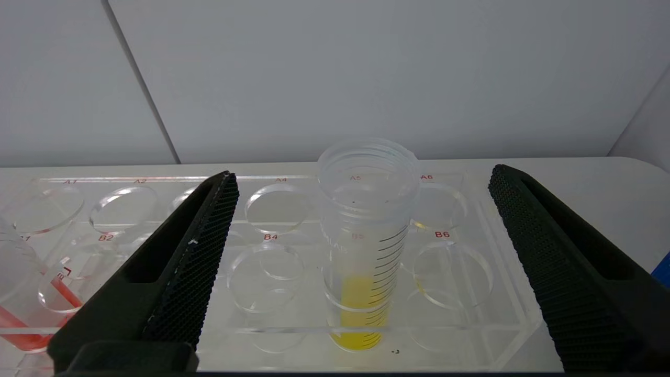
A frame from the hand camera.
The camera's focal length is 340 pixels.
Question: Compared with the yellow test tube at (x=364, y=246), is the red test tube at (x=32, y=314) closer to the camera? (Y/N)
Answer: N

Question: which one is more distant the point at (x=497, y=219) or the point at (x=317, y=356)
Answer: point at (x=497, y=219)

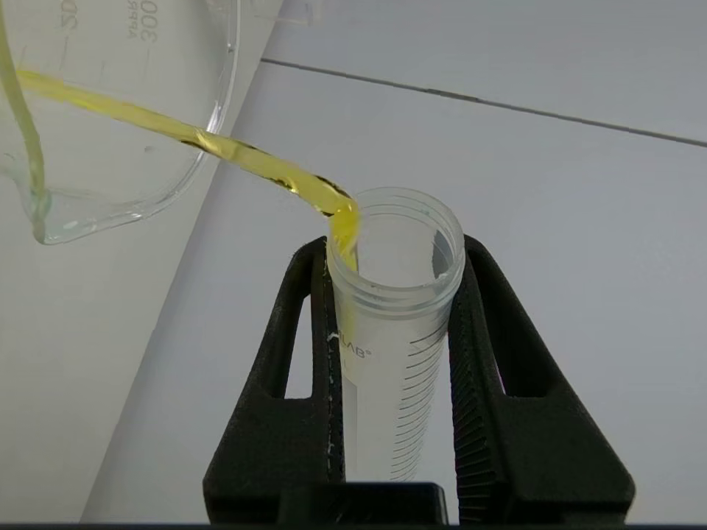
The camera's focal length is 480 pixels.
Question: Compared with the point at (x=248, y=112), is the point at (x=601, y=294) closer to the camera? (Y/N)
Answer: Y

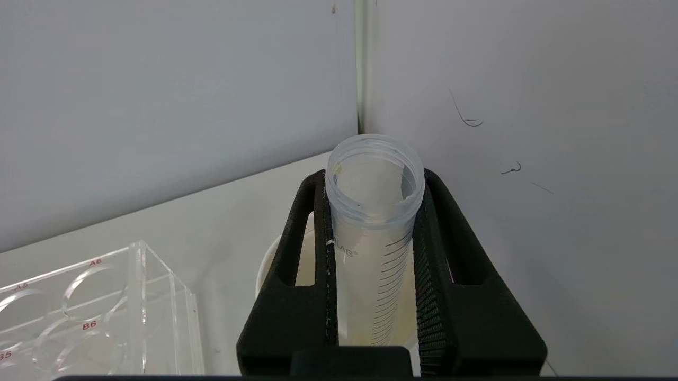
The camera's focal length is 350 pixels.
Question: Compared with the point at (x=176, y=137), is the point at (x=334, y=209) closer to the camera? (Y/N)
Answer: Y

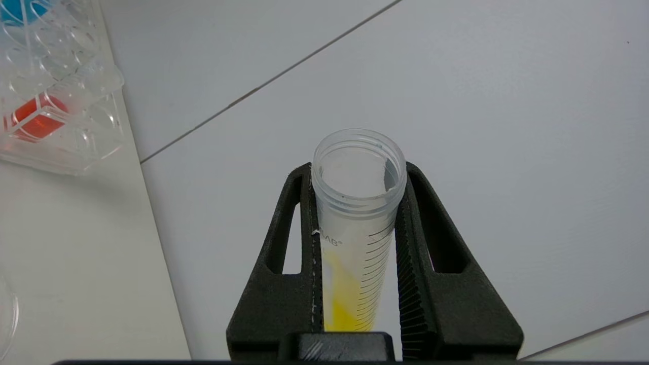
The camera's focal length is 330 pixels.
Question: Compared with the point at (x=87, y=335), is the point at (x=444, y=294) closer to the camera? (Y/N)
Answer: Y

